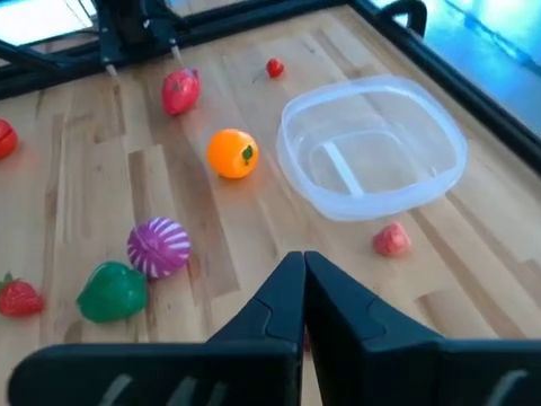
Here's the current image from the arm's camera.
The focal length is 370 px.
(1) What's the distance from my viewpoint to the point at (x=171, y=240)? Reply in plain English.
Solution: The camera sees the point at (x=171, y=240) at a depth of 327 mm.
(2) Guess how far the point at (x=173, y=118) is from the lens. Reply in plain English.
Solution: The point at (x=173, y=118) sits 496 mm from the camera.
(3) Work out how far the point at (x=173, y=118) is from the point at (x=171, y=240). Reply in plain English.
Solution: A straight line from the point at (x=173, y=118) to the point at (x=171, y=240) would be 227 mm long.
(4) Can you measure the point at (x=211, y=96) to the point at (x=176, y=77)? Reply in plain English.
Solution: The point at (x=211, y=96) and the point at (x=176, y=77) are 57 mm apart.
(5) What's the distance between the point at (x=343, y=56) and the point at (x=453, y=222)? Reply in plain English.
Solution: A string stretched from the point at (x=343, y=56) to the point at (x=453, y=222) would measure 310 mm.
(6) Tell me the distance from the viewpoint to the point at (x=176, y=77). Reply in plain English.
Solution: The point at (x=176, y=77) sits 479 mm from the camera.
